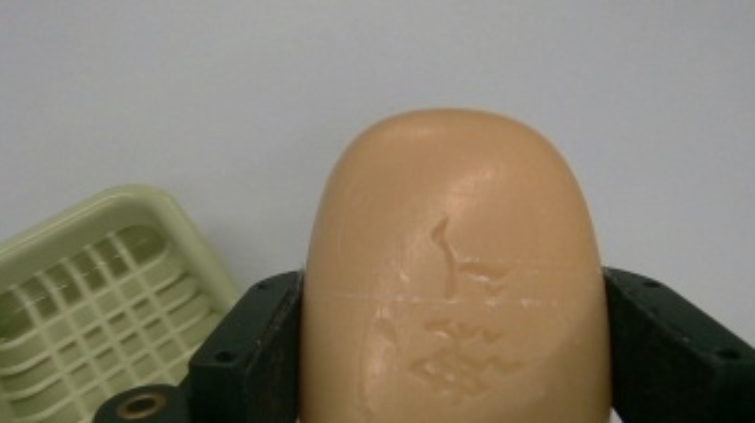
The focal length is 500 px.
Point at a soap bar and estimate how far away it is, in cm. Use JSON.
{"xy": [456, 364], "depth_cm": 7.5}
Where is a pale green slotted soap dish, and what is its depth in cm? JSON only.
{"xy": [72, 316], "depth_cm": 17.2}
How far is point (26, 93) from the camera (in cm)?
23.9
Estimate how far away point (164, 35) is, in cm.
26.0
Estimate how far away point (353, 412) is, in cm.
7.5
